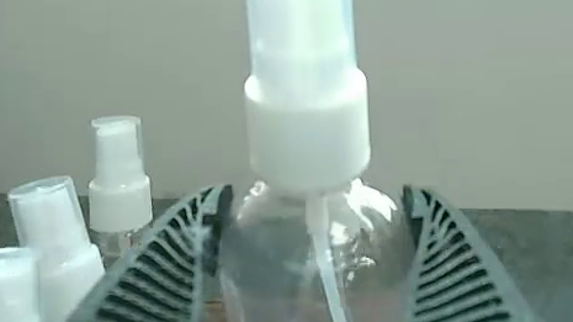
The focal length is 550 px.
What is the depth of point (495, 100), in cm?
38.4
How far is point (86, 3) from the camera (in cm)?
40.2
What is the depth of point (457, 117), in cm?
39.2
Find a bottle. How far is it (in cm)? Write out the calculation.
Position in the image: (121, 207)
Edges: (89, 191), (150, 191)
Apparent size = 150 - 89 = 61 px
Real size ≈ 2.2 cm
Depth = focal length * real size / apparent size = 550 * 2.2 / 61 = 19.8 cm
